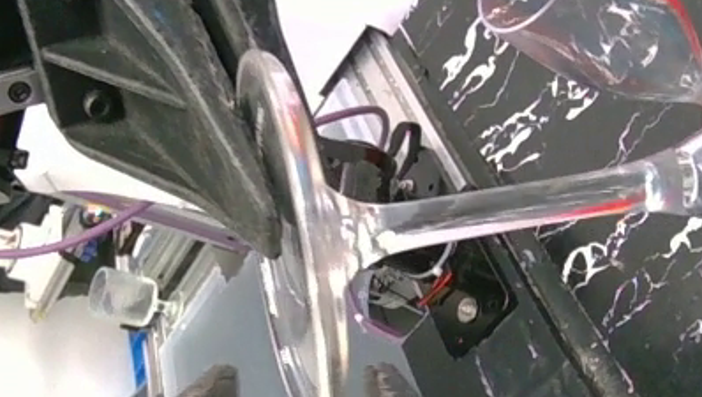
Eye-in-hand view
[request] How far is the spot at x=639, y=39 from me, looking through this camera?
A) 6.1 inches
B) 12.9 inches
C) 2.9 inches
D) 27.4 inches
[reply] B)
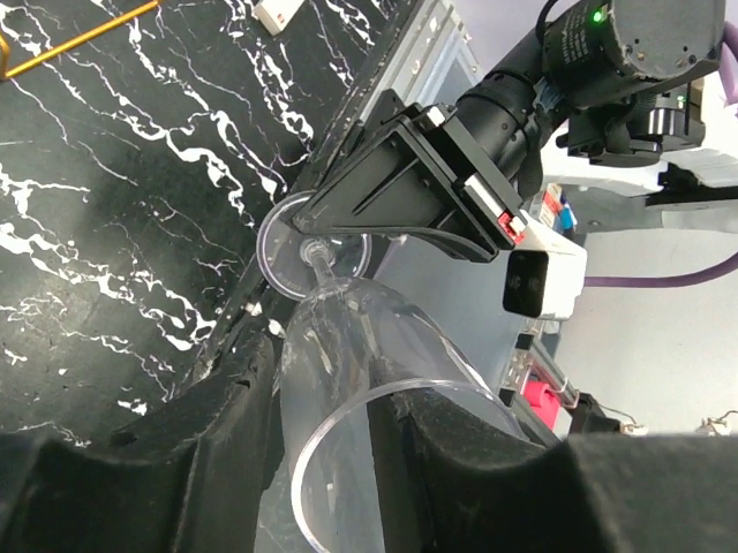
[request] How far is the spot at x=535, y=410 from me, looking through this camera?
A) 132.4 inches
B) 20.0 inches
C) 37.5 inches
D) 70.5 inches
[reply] C)
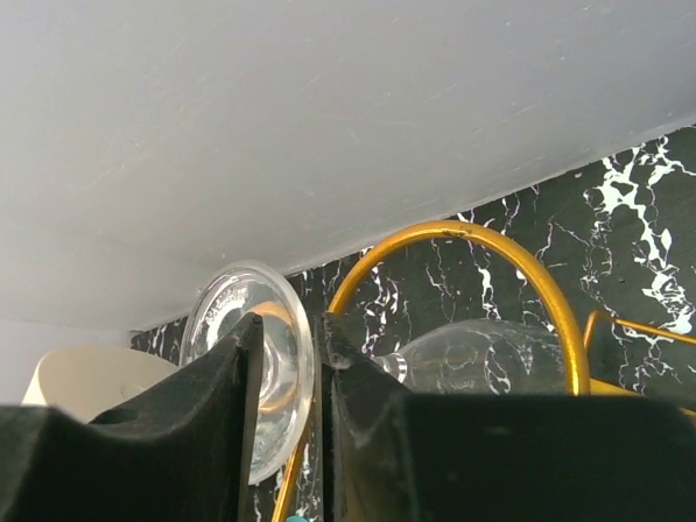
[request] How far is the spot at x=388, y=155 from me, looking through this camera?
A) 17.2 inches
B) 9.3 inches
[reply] A)
